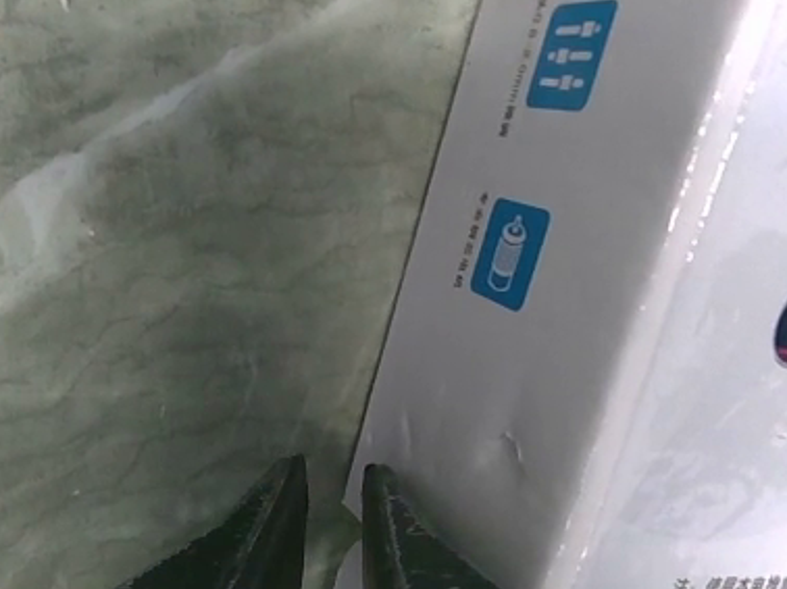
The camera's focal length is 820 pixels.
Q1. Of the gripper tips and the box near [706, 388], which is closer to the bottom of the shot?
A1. the gripper tips

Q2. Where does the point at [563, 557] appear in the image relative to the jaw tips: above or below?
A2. below

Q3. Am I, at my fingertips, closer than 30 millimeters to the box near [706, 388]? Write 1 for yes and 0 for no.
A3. 0

